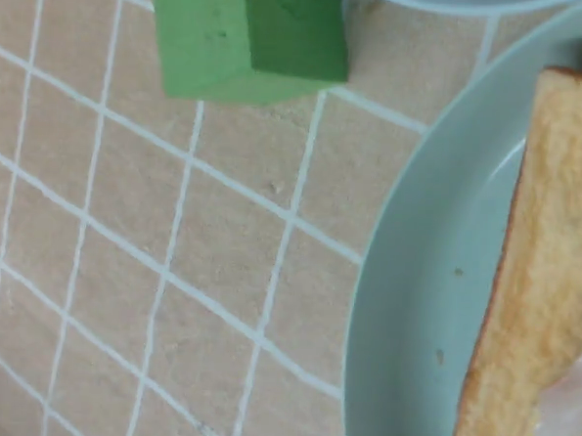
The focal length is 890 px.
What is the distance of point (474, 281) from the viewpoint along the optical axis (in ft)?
0.693

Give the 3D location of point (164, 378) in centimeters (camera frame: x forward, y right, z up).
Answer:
(30.6, -4.2, -5.4)

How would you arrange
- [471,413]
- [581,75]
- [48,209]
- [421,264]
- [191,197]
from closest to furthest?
[581,75] < [471,413] < [421,264] < [191,197] < [48,209]

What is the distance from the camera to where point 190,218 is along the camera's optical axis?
0.292 meters

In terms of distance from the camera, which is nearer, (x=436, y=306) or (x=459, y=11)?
(x=459, y=11)

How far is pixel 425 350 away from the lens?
0.721 feet

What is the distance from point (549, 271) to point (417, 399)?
0.062 metres

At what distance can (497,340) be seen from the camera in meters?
0.184

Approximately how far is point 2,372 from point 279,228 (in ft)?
0.578

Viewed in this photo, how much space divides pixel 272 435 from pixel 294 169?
8.1 cm

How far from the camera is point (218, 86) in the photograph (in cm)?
23.1

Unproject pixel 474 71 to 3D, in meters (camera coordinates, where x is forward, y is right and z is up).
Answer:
(0.211, 0.044, 0.035)

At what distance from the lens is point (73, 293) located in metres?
0.342

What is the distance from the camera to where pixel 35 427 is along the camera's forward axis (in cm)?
36.6

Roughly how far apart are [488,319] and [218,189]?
0.393ft

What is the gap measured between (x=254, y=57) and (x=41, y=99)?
0.155 m

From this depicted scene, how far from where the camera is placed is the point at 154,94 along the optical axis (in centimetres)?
30.1

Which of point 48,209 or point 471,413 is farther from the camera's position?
point 48,209

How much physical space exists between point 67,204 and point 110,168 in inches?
1.19

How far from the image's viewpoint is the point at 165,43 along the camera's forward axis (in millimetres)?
240

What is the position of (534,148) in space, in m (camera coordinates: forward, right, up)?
(0.174, 0.049, 0.014)

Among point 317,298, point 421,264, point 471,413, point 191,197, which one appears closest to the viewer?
point 471,413

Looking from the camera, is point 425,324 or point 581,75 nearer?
point 581,75
